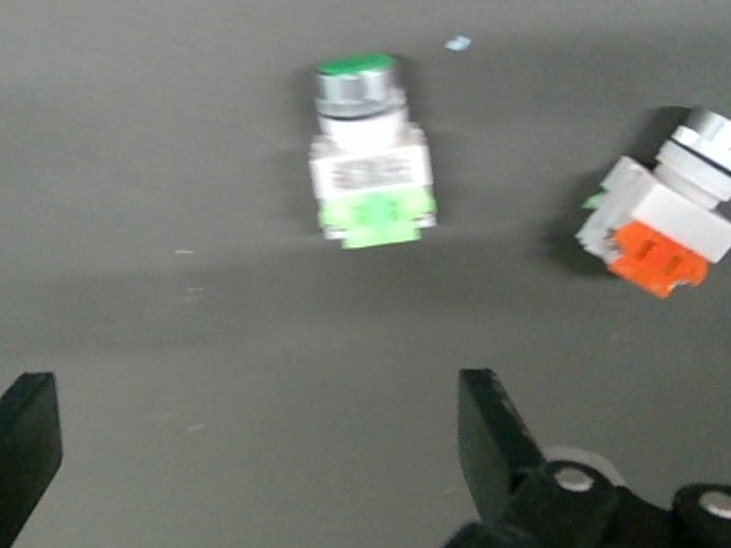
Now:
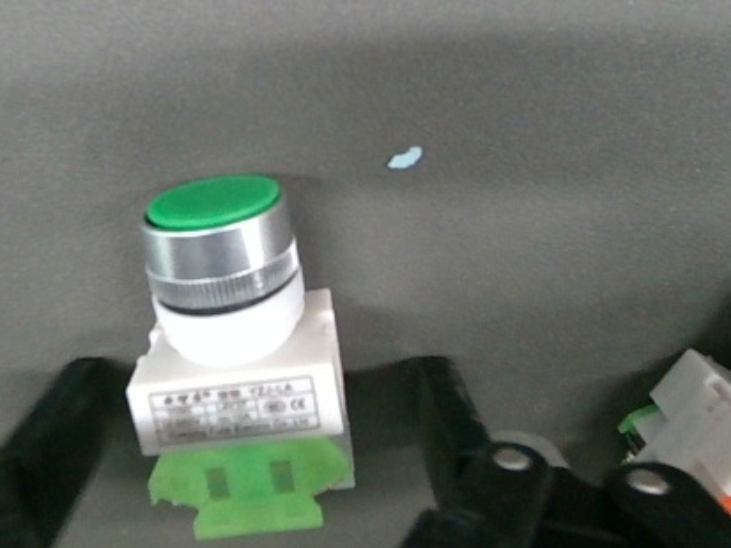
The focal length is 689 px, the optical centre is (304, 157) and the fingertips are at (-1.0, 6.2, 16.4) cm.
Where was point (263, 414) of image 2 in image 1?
[384, 174]
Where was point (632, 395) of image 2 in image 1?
[590, 185]
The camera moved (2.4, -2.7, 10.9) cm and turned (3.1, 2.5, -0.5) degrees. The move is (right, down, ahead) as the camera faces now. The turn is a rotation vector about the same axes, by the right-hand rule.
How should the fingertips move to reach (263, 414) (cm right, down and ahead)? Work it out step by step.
Same point in image 1: (384, 174)
Lens distortion: small
Corrected for the turn = (384, 174) rotated by (-3.1, -2.5, 0.5) degrees = (354, 212)
Parallax in y = 212 − 414 = -202 px
Pixels from centre = 212 − 157 = 55 px
Depth = (focal length × move down − pixels from centre × move ahead) ÷ parallax = (689 × (-2.7) − 55 × 10.9) ÷ (-202) = (-1860.3 − 599.5) ÷ (-202) = -2459.8 ÷ (-202) = 12.2 cm
Right of the camera = (x − centre x) × depth ÷ focal length = (263 − 304) × 12.2 ÷ 689 = -0.7 cm
Down from the camera = (y − centre y) × depth ÷ focal length = (414 − 157) × 12.2 ÷ 689 = 4.6 cm
From the fingertips = (right, down, depth) − fingertips = (-0.7, 4.6, 12.2) − (-1.0, 6.2, 16.4) = (0.3, -1.6, -4.2) cm
Between the fingers? no
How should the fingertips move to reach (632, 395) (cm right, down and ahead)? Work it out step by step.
Same point in image 1: (590, 185)
Lens distortion: small
Corrected for the turn = (590, 185) rotated by (-3.1, -2.5, 0.5) degrees = (556, 224)
Parallax in y = 224 − 395 = -171 px
Pixels from centre = 224 − 157 = 67 px
Depth = (focal length × move down − pixels from centre × move ahead) ÷ parallax = (689 × (-2.7) − 67 × 10.9) ÷ (-171) = (-1860.3 − 730.3) ÷ (-171) = -2590.6 ÷ (-171) = 15.1 cm
Right of the camera = (x − centre x) × depth ÷ focal length = (632 − 304) × 15.1 ÷ 689 = 7.2 cm
Down from the camera = (y − centre y) × depth ÷ focal length = (395 − 157) × 15.1 ÷ 689 = 5.2 cm
From the fingertips = (right, down, depth) − fingertips = (7.2, 5.2, 15.1) − (-1.0, 6.2, 16.4) = (8.2, -1.0, -1.3) cm
Between the fingers? no
